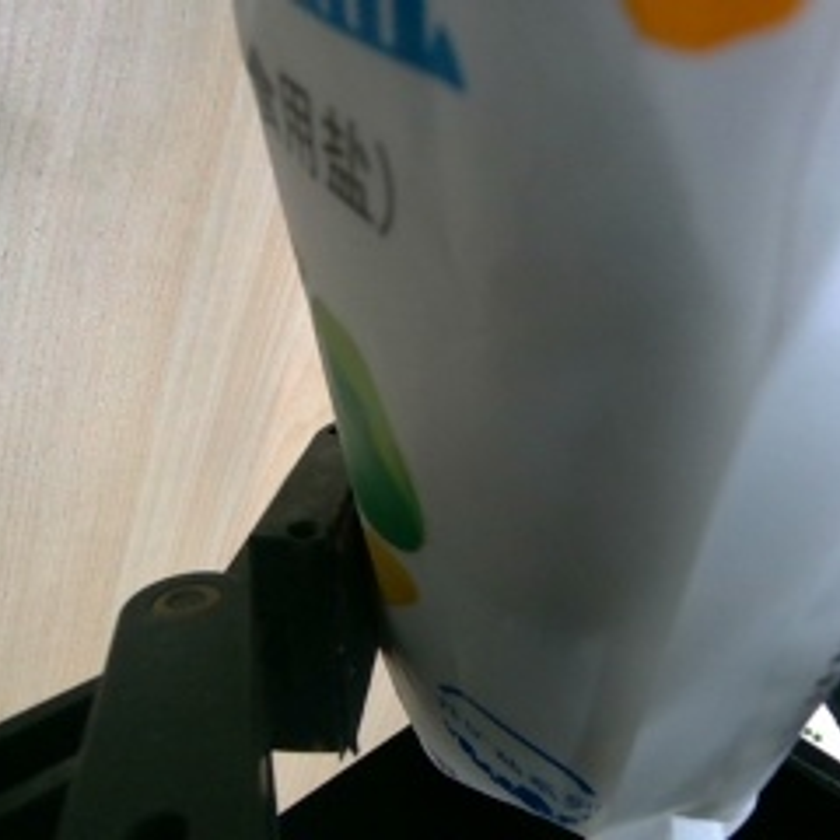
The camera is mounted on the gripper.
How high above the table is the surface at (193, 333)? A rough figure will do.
Around 0 cm.

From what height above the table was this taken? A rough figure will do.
Around 16 cm.

